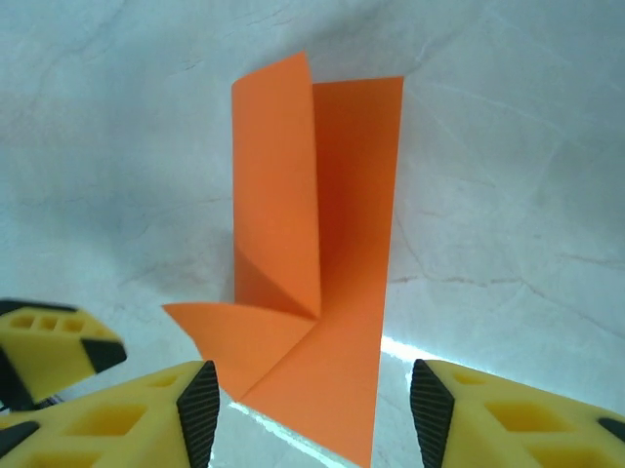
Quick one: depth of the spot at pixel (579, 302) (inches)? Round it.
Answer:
5 inches
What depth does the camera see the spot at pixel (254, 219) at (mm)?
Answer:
204 millimetres
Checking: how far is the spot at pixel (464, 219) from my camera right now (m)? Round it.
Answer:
0.15 metres
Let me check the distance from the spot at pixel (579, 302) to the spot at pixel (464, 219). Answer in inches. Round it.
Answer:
2 inches
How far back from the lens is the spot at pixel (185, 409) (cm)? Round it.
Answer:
7 centimetres
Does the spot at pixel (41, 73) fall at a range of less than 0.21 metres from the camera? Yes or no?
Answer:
No
